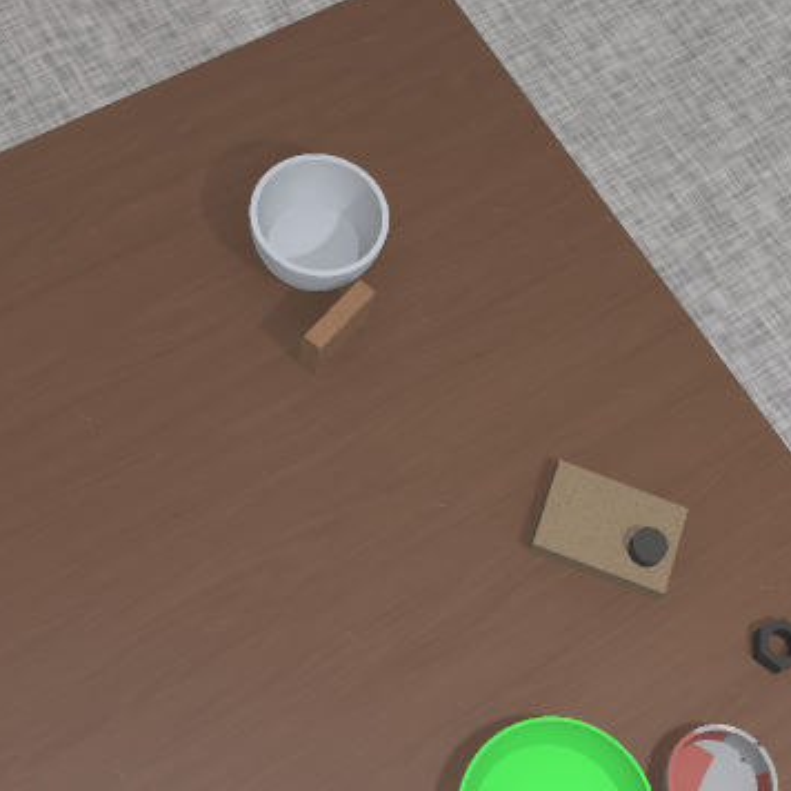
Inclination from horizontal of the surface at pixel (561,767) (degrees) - 0 deg
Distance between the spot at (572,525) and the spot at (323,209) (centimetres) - 30.4 centimeters
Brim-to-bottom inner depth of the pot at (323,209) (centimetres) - 4.6 centimeters
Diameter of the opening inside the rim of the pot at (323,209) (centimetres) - 9.1 centimeters
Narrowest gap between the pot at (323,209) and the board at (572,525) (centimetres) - 19.5 centimeters
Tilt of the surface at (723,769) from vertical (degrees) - 90 deg
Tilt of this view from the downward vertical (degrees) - 24 deg
